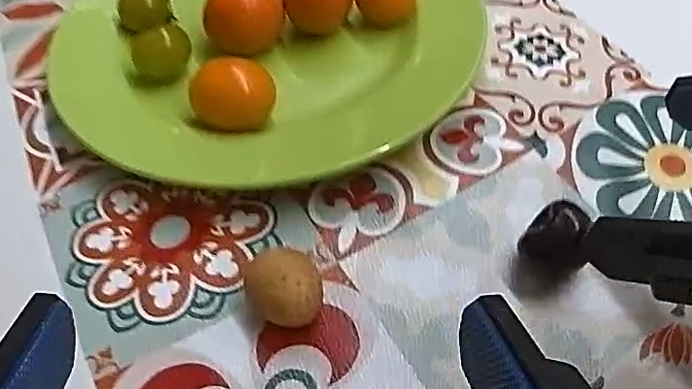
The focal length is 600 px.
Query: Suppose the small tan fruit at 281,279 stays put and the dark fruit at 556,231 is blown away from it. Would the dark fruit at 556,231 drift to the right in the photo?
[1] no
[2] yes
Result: [2]
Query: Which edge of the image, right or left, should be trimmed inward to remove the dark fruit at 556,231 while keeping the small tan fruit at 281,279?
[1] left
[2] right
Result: [2]
